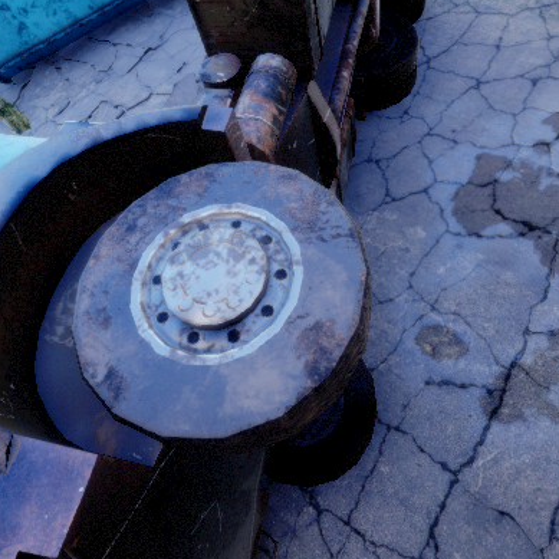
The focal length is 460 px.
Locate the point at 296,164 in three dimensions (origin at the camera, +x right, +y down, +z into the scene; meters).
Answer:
(0.14, -0.91, 3.51)

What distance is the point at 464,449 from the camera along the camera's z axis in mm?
3821

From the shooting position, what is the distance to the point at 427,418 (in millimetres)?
4015

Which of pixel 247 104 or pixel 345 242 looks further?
pixel 247 104

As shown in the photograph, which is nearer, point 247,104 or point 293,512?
point 247,104

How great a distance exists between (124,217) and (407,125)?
14.3 feet

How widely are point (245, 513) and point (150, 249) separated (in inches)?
92.1

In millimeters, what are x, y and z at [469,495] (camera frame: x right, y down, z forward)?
(1457, 1614, 3686)

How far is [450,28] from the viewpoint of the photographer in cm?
600

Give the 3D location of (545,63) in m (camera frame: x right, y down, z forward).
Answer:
(3.23, -2.62, 5.17)

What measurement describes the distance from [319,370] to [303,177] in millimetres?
887

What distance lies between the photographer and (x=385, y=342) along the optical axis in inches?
174

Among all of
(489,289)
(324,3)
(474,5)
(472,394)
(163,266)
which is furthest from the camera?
(474,5)

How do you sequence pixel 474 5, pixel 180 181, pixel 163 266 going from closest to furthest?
pixel 163 266 → pixel 180 181 → pixel 474 5

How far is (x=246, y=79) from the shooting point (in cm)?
305

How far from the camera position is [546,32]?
5.37 m

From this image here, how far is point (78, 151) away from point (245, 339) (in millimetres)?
1275

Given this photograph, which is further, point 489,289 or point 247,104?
point 489,289

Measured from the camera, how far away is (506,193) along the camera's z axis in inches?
182

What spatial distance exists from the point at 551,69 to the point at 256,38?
4.05 metres

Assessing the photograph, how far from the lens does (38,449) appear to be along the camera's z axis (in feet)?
5.58

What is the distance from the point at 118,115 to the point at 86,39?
11.1ft

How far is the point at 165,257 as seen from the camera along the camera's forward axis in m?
2.08
